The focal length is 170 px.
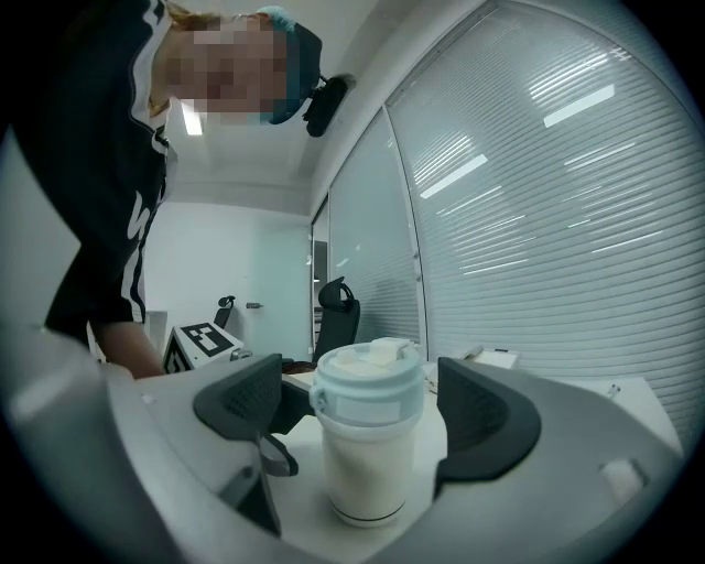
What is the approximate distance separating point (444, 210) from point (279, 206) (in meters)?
2.565

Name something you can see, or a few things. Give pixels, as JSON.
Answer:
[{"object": "lid", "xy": [368, 399]}]

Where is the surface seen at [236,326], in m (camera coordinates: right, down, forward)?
(-1.579, 0.631, 1.893)

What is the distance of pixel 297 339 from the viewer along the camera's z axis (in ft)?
7.298

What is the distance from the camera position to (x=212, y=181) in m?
1.957

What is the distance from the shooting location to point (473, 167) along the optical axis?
44.7cm

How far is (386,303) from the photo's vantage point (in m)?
0.854

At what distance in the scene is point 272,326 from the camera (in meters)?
2.104

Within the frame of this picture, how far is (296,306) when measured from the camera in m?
2.296

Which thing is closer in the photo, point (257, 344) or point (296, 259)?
point (257, 344)

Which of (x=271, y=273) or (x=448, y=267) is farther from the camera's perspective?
(x=271, y=273)

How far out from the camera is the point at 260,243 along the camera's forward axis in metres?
2.199

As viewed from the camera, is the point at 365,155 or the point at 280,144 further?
the point at 280,144

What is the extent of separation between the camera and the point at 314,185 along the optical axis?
8.094 ft

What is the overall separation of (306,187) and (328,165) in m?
0.989

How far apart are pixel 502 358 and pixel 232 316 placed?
100.81 inches

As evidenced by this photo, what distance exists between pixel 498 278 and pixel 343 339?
0.645 m

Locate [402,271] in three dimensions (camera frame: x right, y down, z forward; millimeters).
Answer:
(218, -35, 755)
